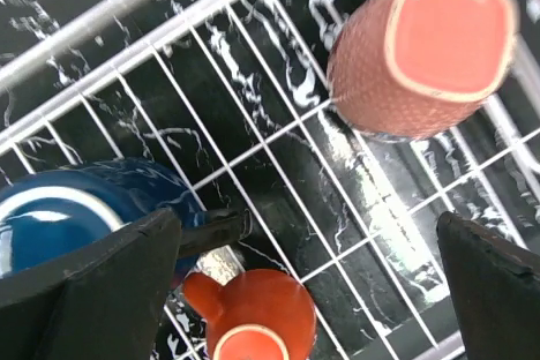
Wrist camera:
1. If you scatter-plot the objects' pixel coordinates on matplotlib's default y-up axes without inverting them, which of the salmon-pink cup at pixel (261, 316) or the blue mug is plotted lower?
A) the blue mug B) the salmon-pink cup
A) the blue mug
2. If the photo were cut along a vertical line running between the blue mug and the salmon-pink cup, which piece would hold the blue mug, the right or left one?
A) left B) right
A) left
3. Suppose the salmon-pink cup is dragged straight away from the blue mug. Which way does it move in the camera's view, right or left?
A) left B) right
B) right
